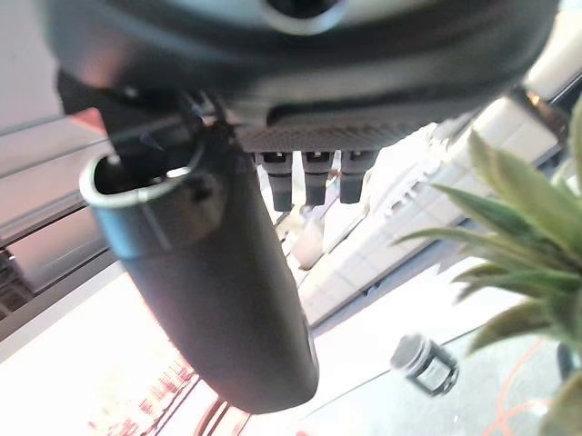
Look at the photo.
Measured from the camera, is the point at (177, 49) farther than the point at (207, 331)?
No

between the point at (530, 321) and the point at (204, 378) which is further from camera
The point at (530, 321)

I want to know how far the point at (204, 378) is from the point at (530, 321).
0.142 m

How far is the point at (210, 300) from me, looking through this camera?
0.068 m

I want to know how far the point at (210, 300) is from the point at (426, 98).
0.063 m

